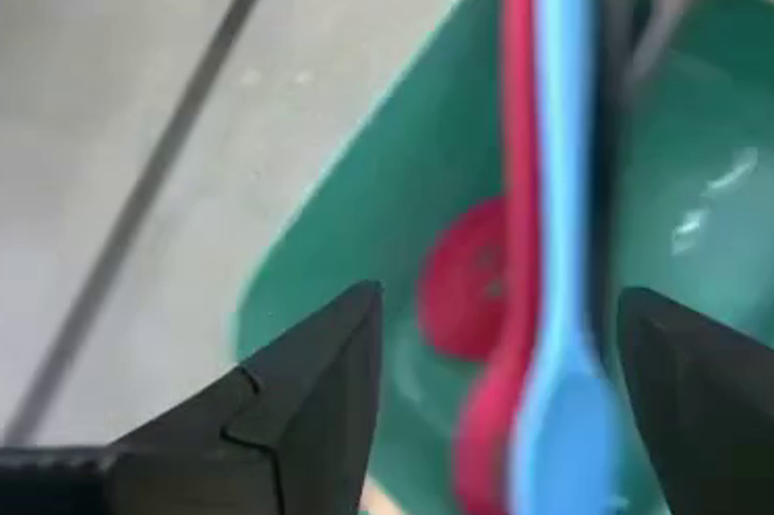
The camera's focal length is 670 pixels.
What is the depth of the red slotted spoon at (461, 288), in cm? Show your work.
Actual span: about 8.0 cm
Edge pixels: (461, 216), (461, 358)
Span in pixels = 358 - 216 = 142 px
Distance from the camera = focal length * actual span / span in pixels = 670 * 8.0 / 142 = 37.7 cm
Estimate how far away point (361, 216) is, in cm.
34.8
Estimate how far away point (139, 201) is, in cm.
162.3
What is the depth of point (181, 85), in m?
1.687
